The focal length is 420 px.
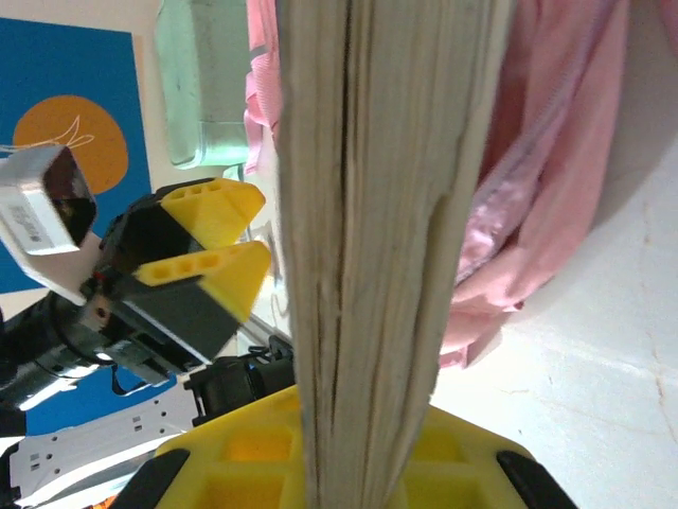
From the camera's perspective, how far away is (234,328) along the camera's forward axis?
0.213 meters

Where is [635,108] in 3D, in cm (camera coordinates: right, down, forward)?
(14.4, -7.0, 19.9)

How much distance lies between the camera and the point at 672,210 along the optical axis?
192mm

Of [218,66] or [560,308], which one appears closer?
[560,308]

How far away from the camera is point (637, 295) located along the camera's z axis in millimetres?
209

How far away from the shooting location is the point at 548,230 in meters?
0.213

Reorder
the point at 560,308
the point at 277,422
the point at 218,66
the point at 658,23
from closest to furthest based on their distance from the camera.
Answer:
the point at 277,422 → the point at 658,23 → the point at 560,308 → the point at 218,66

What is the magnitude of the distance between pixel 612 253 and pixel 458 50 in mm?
216

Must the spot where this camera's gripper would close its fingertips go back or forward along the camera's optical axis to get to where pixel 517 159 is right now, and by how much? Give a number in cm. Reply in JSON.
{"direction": "forward", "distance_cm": 8.9}

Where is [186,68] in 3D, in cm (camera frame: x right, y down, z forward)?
(-20.8, -25.7, 57.2)

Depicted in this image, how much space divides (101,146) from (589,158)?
73.3 centimetres

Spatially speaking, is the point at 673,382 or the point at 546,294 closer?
the point at 673,382

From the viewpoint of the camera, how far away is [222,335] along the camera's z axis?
214mm

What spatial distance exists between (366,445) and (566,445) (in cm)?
25.9

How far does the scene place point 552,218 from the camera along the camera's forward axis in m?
0.210

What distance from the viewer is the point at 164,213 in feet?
0.869

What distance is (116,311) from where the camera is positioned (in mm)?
199

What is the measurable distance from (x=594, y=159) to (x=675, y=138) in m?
0.032

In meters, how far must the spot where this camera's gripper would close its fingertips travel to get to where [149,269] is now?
0.149

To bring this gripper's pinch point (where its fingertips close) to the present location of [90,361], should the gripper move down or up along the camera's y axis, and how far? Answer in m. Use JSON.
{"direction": "down", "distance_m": 0.029}

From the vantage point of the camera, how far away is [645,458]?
8.53 inches

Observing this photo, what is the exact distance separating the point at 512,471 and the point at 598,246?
203 millimetres

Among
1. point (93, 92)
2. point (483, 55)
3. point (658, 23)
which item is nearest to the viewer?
point (483, 55)

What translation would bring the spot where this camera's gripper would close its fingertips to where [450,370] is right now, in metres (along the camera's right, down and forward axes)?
(0.090, 0.060, 0.241)

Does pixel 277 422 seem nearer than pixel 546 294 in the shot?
Yes

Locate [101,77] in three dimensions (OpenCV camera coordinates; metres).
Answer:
(-0.392, -0.293, 0.684)

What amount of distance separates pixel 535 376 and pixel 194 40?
0.549 meters
